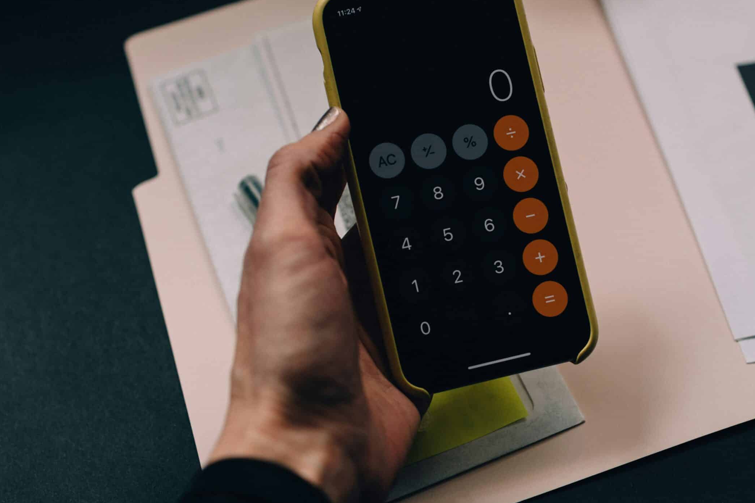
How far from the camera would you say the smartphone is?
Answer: 308 millimetres or so.
